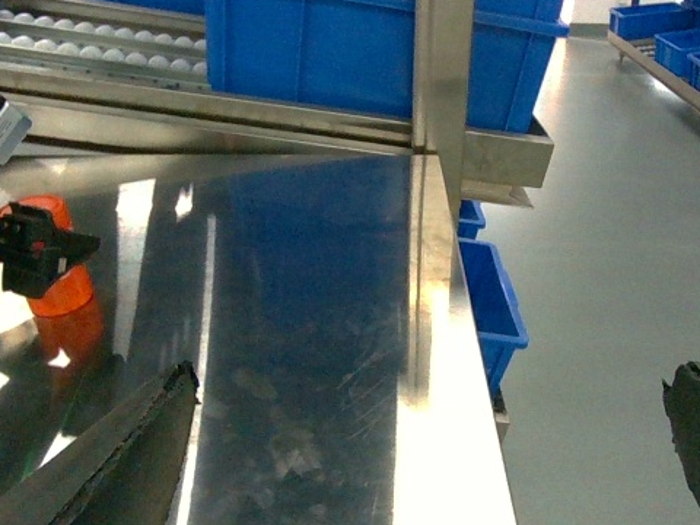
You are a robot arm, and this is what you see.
Estimate depth: the capacitor seen at (63, 299).
A) 0.222 m
B) 0.462 m
C) 0.959 m

B)

Depth estimate for the point at (149, 150), please.
A) 0.784 m
B) 0.382 m

A)

Work out how far the point at (89, 9) is from the camera's viewpoint.
A) 1.156 m
B) 0.765 m
C) 0.506 m
D) 1.749 m

A)

Which is the far one, the point at (299, 495) or the point at (283, 413)?
A) the point at (283, 413)
B) the point at (299, 495)

A)

is the camera less than 0.3 m away from the point at (541, 15)
A) Yes
B) No

B)

Find the distance between the point at (26, 292) and the camera.
A) 0.096 m
B) 0.412 m
C) 0.852 m
D) 0.199 m

B)

how far away is the capacitor seen at (63, 299) from the point at (426, 496)
A) 0.314 m
B) 0.676 m

A)

